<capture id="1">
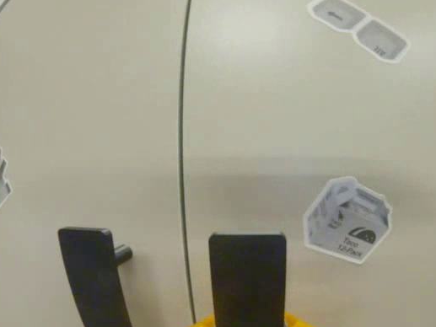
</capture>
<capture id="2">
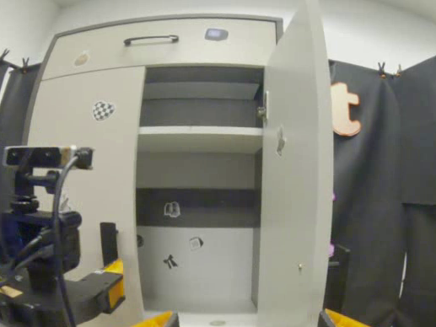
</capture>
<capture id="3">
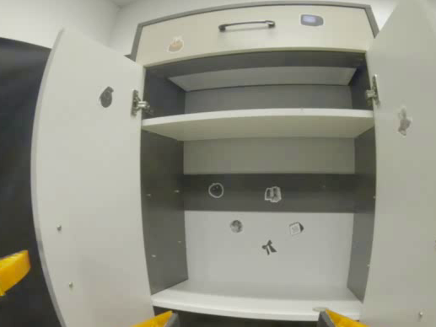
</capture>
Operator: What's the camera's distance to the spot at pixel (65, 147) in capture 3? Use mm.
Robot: roughly 347 mm
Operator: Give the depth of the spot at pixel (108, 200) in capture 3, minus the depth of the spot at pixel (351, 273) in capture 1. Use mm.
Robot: 318 mm
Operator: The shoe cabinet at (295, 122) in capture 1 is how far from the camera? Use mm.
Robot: roughly 128 mm
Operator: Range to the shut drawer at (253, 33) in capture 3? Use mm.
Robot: roughly 476 mm
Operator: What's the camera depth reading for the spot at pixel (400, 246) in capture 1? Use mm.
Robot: roughly 114 mm
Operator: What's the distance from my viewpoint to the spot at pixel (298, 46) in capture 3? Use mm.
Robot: roughly 446 mm
